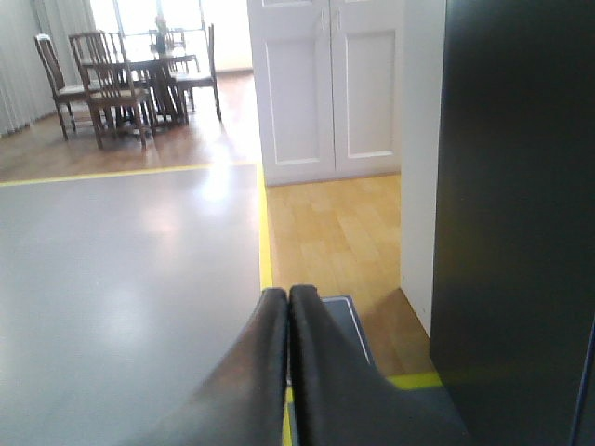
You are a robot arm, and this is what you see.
Query: Hey, which is nearer the camera, the grey floor seen at (122, 269) or the white cabinet seen at (330, 88)?
Result: the grey floor
Query: Camera-to-surface at (410, 373) range?
Result: 133.4 centimeters
Query: Order the surface at (460, 373) and the surface at (419, 230) by distance to the camera: which is closest?
Result: the surface at (460, 373)
Query: What's the distance to the surface at (474, 404) from the camera position?
Result: 106.9 centimeters
Query: Which one is less deep in the scene, the surface at (487, 85) or the surface at (435, 81)?
Result: the surface at (487, 85)
Query: Compute the depth of the surface at (450, 278) in camera coordinates.
Result: 113.2 centimeters
